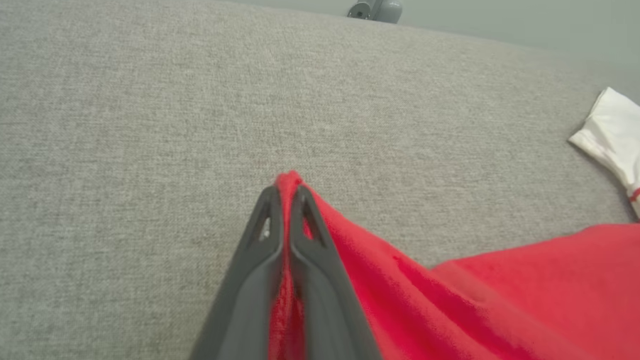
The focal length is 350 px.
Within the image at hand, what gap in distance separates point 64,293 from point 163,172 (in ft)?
0.18

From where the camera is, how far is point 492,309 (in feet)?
0.43

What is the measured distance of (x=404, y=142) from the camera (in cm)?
18.6

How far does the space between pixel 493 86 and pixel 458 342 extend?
0.637 ft

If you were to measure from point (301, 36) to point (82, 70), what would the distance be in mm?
131

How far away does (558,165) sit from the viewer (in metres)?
0.21

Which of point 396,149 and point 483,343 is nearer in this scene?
point 483,343

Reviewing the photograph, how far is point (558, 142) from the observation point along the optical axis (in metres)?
0.23

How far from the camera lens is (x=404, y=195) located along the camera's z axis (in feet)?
0.54

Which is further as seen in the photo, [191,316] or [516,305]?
[516,305]

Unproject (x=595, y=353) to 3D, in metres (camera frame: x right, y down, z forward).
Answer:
(0.105, 0.066, 0.141)

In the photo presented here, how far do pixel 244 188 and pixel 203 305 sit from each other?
49mm

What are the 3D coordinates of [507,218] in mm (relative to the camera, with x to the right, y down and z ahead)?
(88, 18, 175)

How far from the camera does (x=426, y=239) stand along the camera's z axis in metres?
0.15

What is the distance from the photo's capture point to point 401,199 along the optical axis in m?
0.16

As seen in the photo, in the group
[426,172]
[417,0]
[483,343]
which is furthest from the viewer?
[417,0]

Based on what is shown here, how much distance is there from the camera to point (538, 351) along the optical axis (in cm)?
12.7

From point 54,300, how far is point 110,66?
0.12 metres

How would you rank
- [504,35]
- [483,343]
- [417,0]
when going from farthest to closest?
[504,35] → [417,0] → [483,343]

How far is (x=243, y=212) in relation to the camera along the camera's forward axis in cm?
13.4

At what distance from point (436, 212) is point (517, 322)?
0.05 meters

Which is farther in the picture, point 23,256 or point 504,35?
point 504,35

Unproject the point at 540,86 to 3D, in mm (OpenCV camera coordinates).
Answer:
(164, -70, 276)
